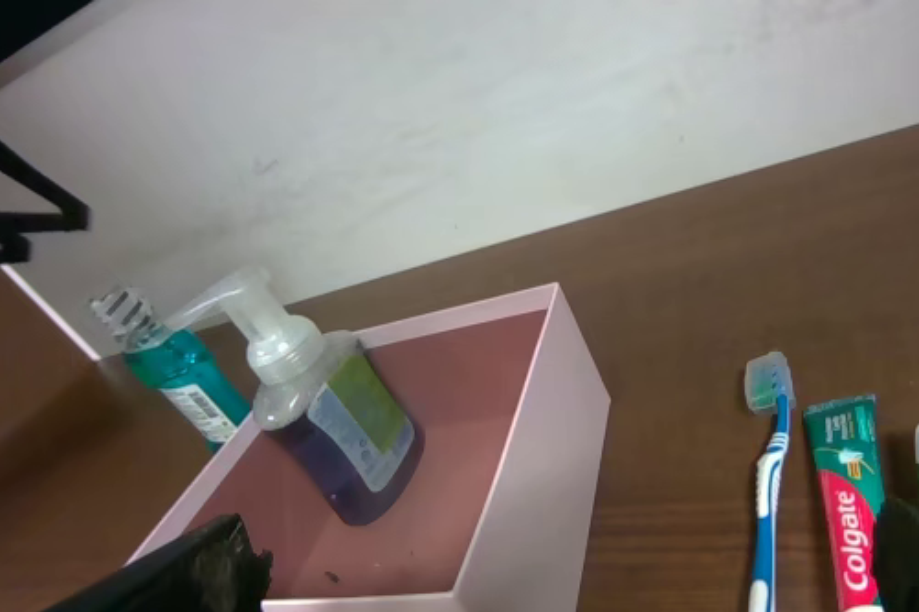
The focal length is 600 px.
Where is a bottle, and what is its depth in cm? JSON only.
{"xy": [329, 411], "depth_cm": 34.4}
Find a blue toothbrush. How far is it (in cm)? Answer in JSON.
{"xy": [769, 393], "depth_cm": 31.9}
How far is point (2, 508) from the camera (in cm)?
62.9
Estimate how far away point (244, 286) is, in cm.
31.6
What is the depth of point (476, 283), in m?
0.618
